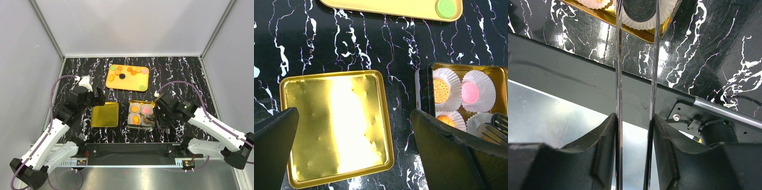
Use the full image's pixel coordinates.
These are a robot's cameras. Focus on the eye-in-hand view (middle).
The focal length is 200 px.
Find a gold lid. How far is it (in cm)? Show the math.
Location: (334, 125)
Endpoints: (330, 73), (342, 180)
Span in pixels = √((342 − 330)² + (180 − 73)²) = 108 px
Real span ≈ 18.1 cm
Distance = focal length × real span ÷ span in pixels = 200 × 18.1 ÷ 108 = 33.5 cm
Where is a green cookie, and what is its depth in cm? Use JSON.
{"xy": [444, 8], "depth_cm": 41.0}
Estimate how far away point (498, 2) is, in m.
0.463
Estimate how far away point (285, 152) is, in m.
0.123
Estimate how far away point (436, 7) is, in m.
0.409
